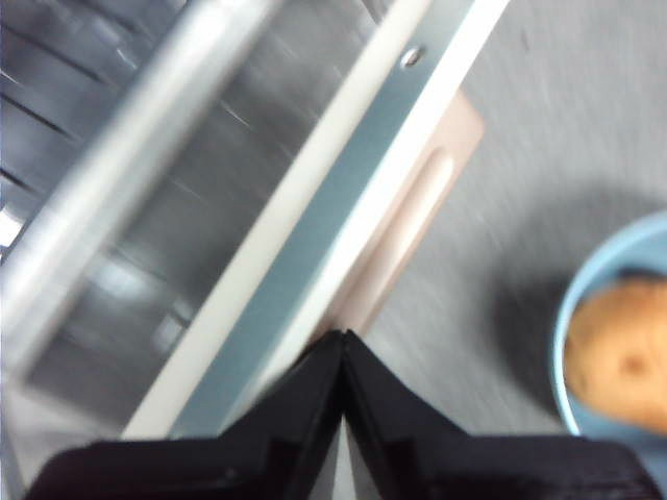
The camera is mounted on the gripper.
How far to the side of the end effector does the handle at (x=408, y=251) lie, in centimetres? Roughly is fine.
right by 2
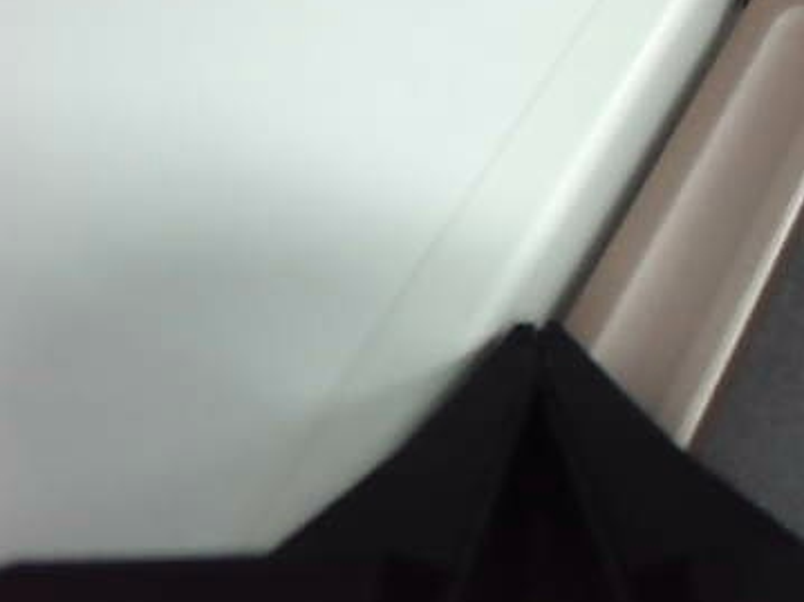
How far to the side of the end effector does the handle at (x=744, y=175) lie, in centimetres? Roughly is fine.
right by 3
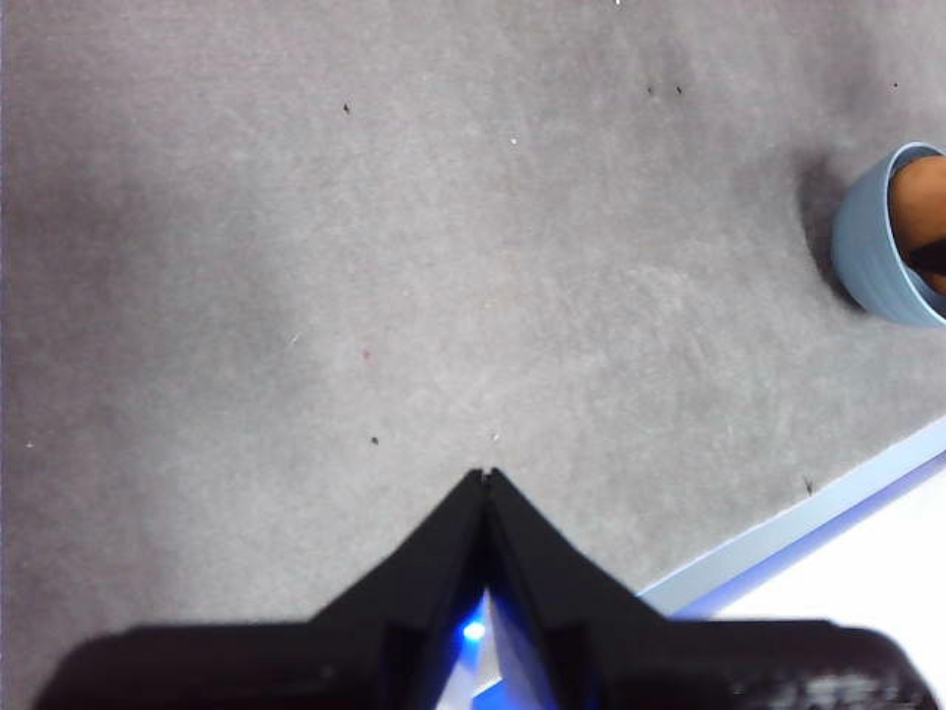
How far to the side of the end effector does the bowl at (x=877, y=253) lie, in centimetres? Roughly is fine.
right by 23
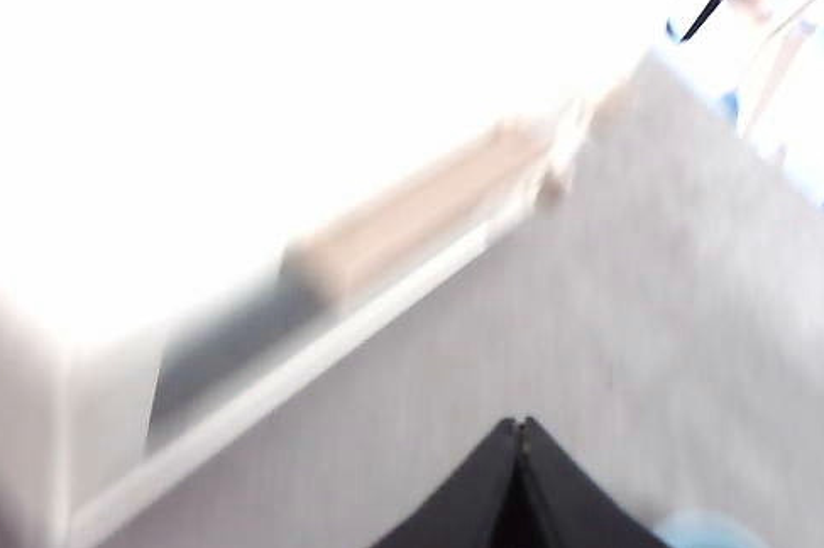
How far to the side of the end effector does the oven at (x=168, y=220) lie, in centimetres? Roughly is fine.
left by 11
